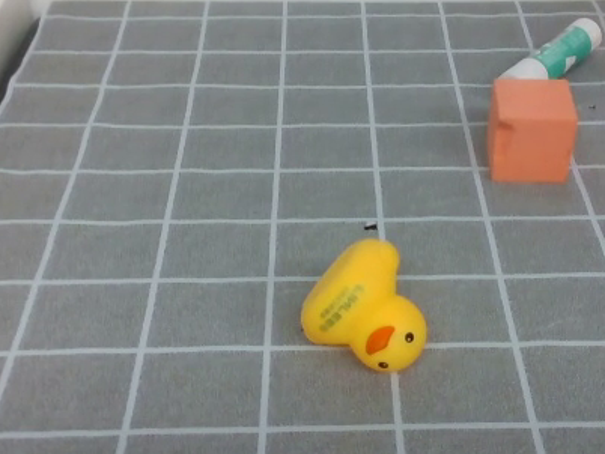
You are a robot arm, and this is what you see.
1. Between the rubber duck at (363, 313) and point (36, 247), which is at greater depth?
Point (36, 247) is the more distant one.
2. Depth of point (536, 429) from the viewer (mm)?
I'd estimate 324 millimetres.
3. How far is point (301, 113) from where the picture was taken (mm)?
Looks like 492 millimetres.
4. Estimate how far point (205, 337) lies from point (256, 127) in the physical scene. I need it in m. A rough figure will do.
Just about 0.15 metres.
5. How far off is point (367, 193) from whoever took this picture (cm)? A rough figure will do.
Roughly 44 centimetres.
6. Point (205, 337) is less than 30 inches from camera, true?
Yes
